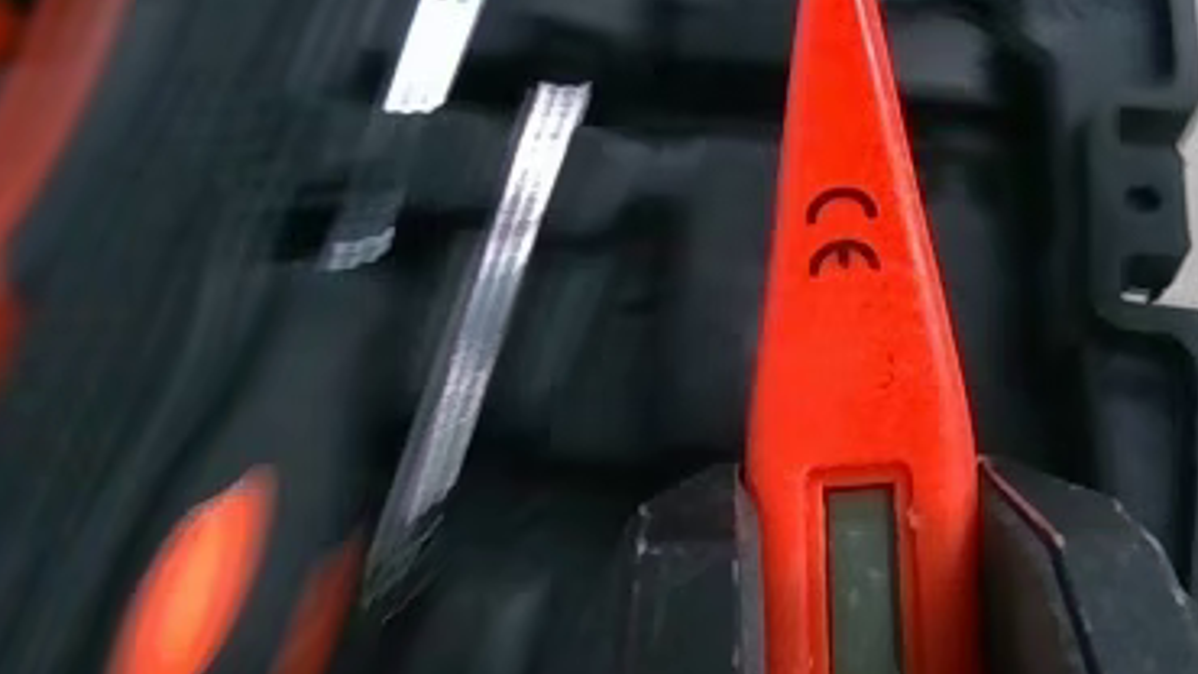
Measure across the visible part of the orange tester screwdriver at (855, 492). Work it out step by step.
Actual size ≈ 1.5 cm
Edges: (749, 496), (976, 489)
Size in the image = √((976 - 749)² + (496 - 489)²) = 227 px
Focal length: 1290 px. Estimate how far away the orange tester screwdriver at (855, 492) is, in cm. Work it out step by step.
Distance from the camera = focal length × actual size / size in the image = 1290 × 1.5 / 227 = 8.5 cm
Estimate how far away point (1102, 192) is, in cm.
17.5
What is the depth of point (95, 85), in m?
0.185
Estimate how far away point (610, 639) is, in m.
0.072
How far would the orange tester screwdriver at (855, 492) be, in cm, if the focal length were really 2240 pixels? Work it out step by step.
Distance from the camera = focal length × actual size / size in the image = 2240 × 1.5 / 227 = 14.8 cm
